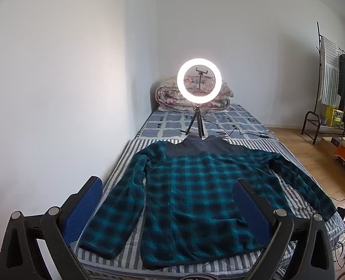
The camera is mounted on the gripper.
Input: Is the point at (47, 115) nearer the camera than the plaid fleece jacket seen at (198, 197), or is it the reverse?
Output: the point at (47, 115)
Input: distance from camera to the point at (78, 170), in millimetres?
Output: 419 mm
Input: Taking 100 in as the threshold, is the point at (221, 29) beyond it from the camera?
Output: no
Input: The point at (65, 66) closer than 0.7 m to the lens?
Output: yes
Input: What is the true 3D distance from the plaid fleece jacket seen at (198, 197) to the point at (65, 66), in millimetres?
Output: 578 mm
